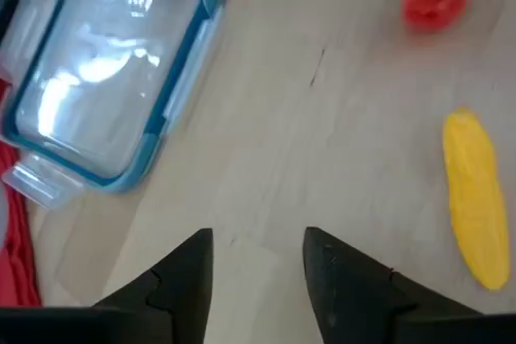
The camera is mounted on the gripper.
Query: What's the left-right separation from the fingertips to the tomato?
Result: right: 0.08 m
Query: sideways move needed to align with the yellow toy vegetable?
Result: right: 0.08 m
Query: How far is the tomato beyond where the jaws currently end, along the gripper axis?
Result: 0.06 m
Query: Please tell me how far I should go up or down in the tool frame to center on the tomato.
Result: up: 0.08 m
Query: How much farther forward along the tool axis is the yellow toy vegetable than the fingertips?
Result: 0.01 m
